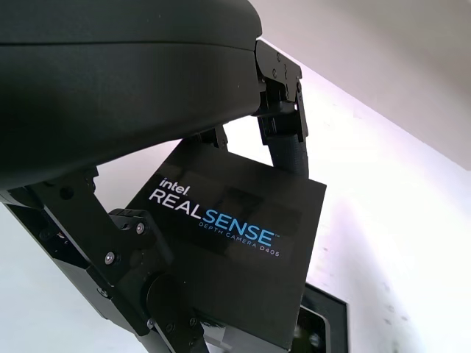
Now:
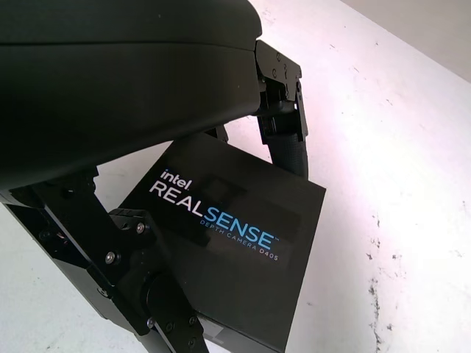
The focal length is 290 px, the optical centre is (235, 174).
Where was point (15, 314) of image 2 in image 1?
out of view
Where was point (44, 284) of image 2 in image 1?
out of view
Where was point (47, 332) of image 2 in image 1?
out of view
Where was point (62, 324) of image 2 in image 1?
out of view
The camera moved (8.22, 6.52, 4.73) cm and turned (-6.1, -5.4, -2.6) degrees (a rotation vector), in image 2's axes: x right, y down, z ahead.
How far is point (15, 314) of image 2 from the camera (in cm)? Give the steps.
In image 1: out of view, so can't triangulate
Depth by eye ~ 14.8 cm
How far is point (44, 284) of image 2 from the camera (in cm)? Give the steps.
In image 1: out of view, so can't triangulate
Depth by eye ~ 15.9 cm
